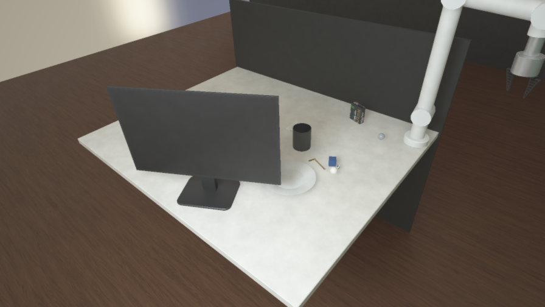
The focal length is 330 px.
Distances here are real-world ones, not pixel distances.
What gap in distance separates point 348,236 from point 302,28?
120.6 cm

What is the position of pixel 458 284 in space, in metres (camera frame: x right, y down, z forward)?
(0.987, 0.694, 1.763)

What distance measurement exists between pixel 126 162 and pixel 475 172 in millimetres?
2372

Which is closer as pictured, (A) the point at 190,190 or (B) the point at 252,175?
(B) the point at 252,175

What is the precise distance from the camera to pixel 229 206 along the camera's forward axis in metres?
1.252

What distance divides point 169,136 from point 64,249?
1406 mm

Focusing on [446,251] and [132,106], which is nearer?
[132,106]

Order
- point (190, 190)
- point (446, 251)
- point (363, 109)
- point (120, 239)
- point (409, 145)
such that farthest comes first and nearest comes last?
point (120, 239), point (446, 251), point (363, 109), point (409, 145), point (190, 190)

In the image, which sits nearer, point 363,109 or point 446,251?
point 363,109

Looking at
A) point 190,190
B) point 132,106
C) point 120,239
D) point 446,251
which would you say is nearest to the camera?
point 132,106

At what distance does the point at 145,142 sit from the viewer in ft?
4.023

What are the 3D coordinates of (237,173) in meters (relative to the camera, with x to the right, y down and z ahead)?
(-0.129, 0.075, 1.232)

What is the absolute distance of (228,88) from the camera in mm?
2089

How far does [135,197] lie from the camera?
239.1 centimetres

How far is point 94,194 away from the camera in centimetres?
242.7

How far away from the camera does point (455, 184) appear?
2377 mm

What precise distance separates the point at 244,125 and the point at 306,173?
0.415m

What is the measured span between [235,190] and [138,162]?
1.286 ft

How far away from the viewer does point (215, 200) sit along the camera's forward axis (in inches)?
50.52

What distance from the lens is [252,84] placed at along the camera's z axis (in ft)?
6.950

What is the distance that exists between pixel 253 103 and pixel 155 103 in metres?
0.340

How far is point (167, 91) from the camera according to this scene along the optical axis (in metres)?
1.075

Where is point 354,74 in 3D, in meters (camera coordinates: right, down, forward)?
(0.434, -0.418, 1.766)
